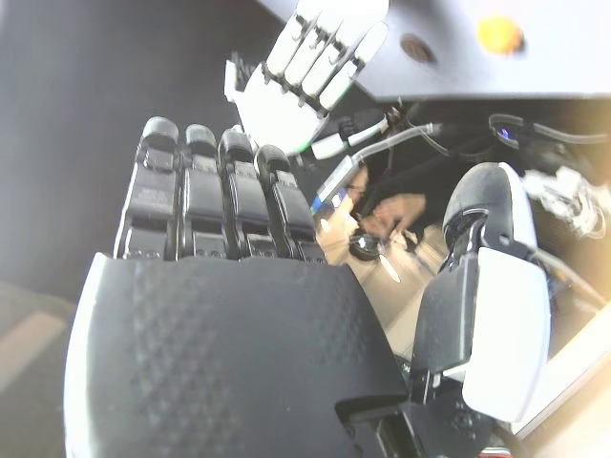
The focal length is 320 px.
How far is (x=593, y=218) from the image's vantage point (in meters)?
0.921

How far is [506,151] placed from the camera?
103.2 cm

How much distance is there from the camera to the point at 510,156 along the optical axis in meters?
1.046

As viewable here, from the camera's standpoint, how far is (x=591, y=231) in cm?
94.4

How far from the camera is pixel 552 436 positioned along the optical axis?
33.2cm
